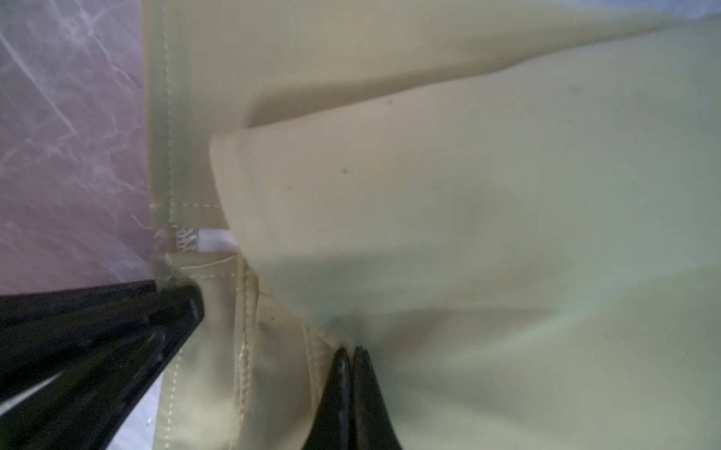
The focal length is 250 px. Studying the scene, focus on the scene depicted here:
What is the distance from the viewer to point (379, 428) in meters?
0.061

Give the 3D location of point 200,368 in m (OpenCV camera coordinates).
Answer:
(-0.059, 0.054, 0.099)

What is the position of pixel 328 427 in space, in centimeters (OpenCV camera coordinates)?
(-0.6, 4.7, 6.1)

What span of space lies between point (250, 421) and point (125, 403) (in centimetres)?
4.3

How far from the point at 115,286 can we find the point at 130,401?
33 mm

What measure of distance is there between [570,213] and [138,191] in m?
0.163

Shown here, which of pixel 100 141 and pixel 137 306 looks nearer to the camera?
pixel 137 306

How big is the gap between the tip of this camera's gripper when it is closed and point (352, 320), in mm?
14

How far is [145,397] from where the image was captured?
0.106m

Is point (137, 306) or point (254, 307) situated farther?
point (254, 307)

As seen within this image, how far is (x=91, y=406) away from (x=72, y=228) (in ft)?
0.219

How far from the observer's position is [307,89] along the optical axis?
89 mm

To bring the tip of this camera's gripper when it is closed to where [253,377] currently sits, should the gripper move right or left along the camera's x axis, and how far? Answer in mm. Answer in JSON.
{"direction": "left", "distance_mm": 39}

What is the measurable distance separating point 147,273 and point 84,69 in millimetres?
75

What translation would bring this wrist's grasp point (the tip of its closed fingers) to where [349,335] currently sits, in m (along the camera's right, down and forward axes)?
(-0.002, -0.008, 0.005)

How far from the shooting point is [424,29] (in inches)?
3.50

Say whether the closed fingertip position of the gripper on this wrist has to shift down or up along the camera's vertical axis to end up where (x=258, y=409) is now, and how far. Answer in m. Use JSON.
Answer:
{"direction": "down", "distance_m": 0.018}

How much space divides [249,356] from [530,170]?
4.86 inches

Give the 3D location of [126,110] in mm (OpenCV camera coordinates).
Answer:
(-86, -39, 96)

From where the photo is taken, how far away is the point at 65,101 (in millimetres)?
95

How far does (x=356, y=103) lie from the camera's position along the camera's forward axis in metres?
0.090

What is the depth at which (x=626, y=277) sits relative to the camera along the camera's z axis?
0.302 ft

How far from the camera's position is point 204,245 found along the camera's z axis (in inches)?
3.80

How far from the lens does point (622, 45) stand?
9.3 centimetres
